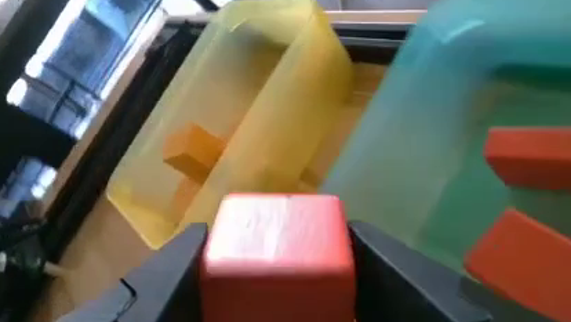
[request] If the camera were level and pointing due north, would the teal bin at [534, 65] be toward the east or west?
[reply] east
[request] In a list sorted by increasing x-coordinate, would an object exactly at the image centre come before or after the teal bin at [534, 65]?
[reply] before
